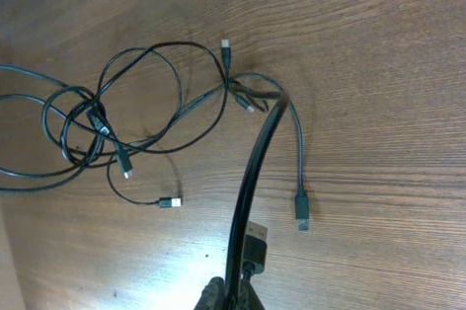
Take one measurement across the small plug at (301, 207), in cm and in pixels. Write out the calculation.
Real span ≈ 4.7 cm
Edges: (301, 188), (303, 230)
Span in pixels = √((303 − 301)² + (230 − 188)²) = 42 px
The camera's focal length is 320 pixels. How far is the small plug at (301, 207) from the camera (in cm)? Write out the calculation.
Distance = focal length × real span / span in pixels = 320 × 4.7 / 42 = 35.8 cm
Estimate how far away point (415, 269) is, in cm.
29.8
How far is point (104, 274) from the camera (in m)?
0.61
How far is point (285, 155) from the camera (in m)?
0.35
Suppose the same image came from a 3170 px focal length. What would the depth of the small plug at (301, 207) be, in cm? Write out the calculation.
Distance = focal length × real span / span in pixels = 3170 × 4.7 / 42 = 354.7 cm
